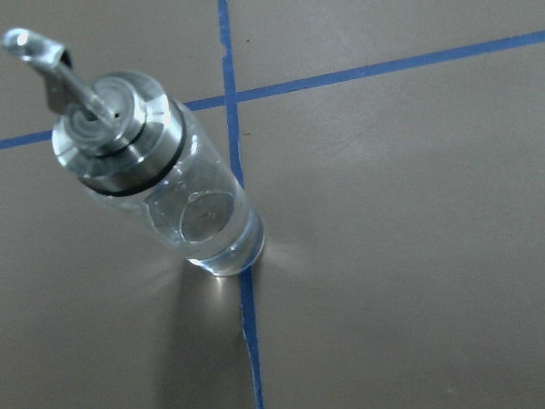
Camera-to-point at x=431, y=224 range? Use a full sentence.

From the lens, the point at x=431, y=224 is about 30.1 centimeters away.

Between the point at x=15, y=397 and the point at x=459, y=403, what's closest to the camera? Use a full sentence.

Depth-wise, of the point at x=15, y=397 and the point at x=459, y=403, the nearer is the point at x=459, y=403.

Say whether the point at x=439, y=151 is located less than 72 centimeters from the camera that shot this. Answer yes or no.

yes

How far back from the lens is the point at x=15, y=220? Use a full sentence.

The z-distance from the camera to the point at x=15, y=220 is 35.9 centimeters.

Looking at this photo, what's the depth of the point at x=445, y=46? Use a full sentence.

The photo places the point at x=445, y=46 at a depth of 34.7 centimeters.

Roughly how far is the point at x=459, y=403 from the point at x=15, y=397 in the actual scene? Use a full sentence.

A string stretched from the point at x=459, y=403 to the point at x=15, y=397 would measure 30.9 centimeters.

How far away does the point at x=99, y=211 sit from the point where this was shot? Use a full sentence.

From the viewpoint of this photo, the point at x=99, y=211 is 34.9 centimeters away.

